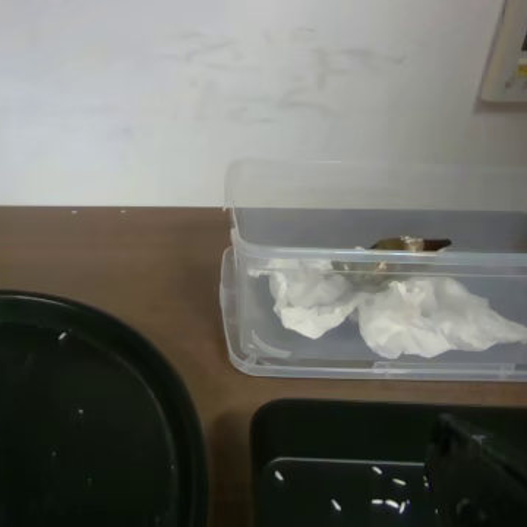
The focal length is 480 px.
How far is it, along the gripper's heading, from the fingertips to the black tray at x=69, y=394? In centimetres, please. 19.1 centimeters.
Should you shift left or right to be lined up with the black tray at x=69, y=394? Left.
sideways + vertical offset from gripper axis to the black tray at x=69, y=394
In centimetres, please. Left by 9.0 centimeters, down by 15.1 centimeters.
